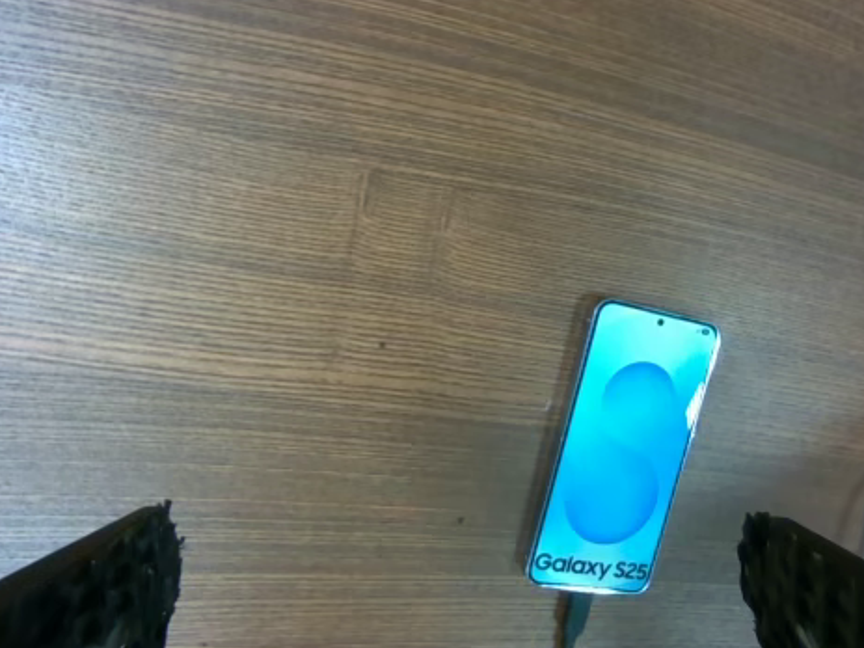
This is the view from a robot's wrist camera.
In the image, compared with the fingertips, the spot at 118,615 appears lower.
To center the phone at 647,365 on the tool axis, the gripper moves 9 centimeters right and 7 centimeters down.
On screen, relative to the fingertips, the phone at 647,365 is higher.
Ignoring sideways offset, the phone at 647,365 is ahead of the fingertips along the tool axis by 19 centimeters.
